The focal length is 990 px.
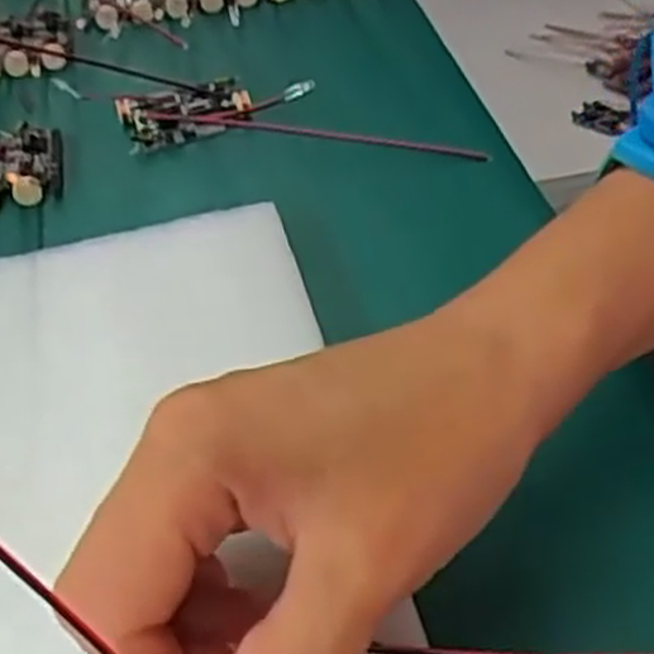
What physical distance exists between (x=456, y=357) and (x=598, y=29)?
76.2 centimetres

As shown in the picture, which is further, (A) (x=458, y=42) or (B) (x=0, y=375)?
(A) (x=458, y=42)

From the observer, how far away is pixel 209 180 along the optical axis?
14.35 inches

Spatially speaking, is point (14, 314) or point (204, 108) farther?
point (204, 108)

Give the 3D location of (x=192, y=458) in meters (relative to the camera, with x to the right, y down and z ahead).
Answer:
(-0.023, 0.023, 0.172)

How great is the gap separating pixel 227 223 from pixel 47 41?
0.589ft

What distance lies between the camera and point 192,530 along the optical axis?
17.4 cm

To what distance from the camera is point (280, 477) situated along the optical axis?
0.575ft

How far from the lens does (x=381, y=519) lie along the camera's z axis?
0.565ft

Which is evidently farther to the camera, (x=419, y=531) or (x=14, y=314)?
(x=14, y=314)

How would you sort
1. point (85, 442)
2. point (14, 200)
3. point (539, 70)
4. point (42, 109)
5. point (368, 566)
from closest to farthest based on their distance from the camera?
point (368, 566) < point (85, 442) < point (14, 200) < point (42, 109) < point (539, 70)

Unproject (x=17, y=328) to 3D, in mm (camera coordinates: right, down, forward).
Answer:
(-92, 0, 293)

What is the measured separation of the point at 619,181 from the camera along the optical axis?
0.757 feet

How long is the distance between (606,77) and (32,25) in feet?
1.765

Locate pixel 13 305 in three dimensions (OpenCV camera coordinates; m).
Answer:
(-0.096, -0.007, 0.301)

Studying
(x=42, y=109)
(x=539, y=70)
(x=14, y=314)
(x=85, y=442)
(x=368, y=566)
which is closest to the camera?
(x=368, y=566)

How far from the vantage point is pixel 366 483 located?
173mm

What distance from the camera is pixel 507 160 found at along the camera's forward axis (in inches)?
13.68

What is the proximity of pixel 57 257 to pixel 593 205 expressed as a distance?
0.564ft

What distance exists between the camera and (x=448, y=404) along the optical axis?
0.180 m

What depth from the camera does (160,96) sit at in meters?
0.387

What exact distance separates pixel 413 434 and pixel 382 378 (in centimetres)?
1.2

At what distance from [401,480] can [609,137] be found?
0.671 meters
